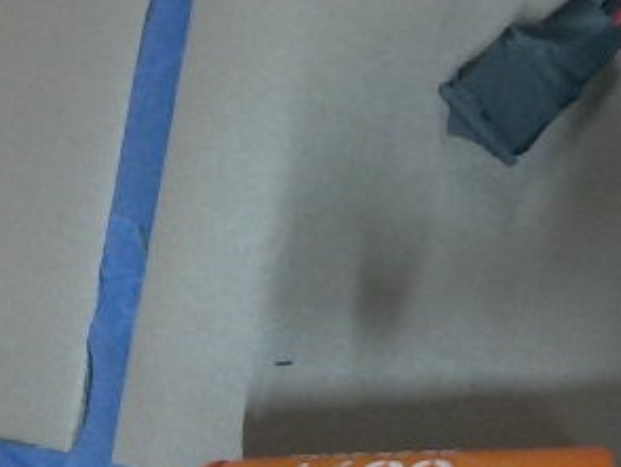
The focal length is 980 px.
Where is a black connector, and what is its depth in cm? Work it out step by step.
Pixel: (514, 89)
Edge pixels: (464, 137), (596, 5)
Apparent size = √((596 − 464)² + (137 − 5)²) = 187 px
Physical size ≈ 3.7 cm
Distance = focal length × physical size ÷ apparent size = 980 × 3.7 ÷ 187 = 19.4 cm
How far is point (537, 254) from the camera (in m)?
0.207
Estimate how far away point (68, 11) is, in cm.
21.3
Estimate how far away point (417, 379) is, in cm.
21.1
